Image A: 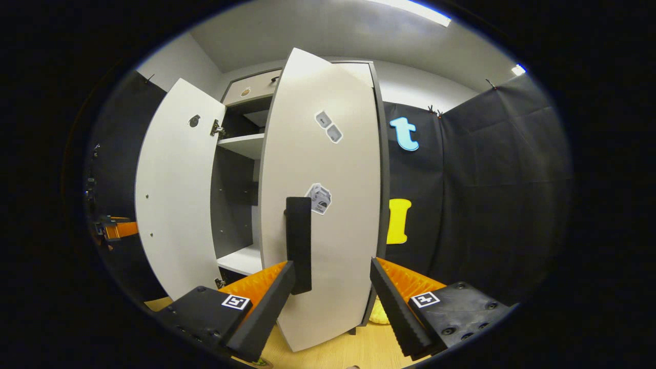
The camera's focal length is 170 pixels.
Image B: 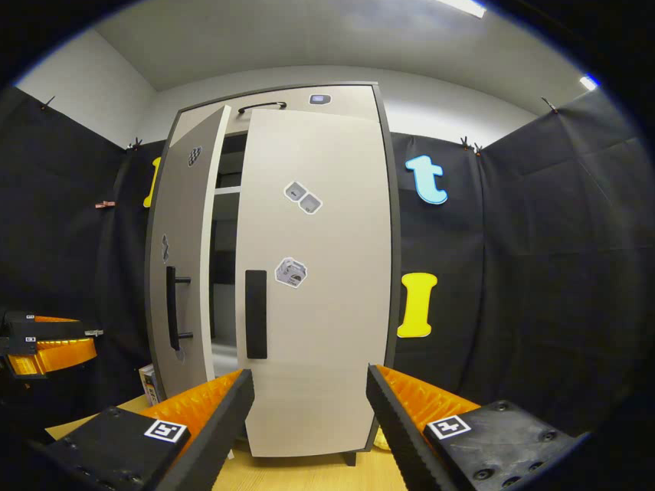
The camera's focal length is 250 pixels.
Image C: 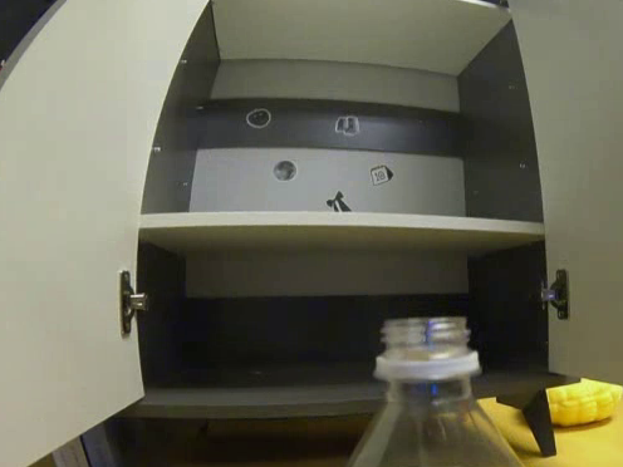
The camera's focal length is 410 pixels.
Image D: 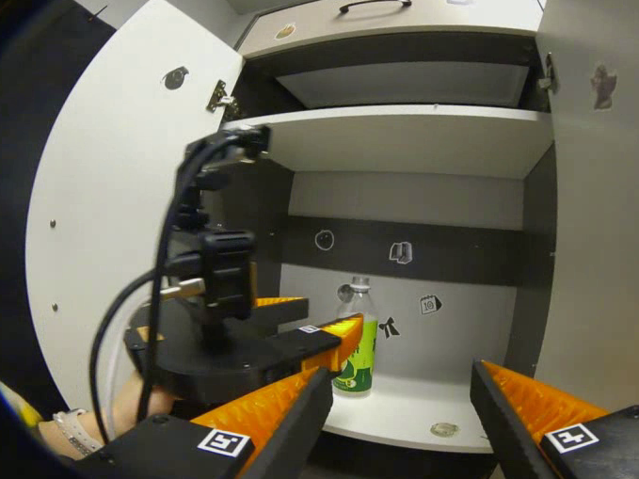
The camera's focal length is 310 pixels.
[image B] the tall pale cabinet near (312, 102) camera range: 475 mm
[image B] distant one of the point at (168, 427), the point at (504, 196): The point at (504, 196)
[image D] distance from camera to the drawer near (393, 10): 322 mm
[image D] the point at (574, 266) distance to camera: 176 mm
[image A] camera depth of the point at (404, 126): 1096 mm
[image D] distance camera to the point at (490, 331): 445 mm
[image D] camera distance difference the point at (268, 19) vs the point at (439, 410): 85 mm
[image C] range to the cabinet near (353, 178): 708 mm
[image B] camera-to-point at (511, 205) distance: 910 mm
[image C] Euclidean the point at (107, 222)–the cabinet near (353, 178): 468 mm
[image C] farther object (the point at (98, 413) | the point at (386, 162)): The point at (386, 162)
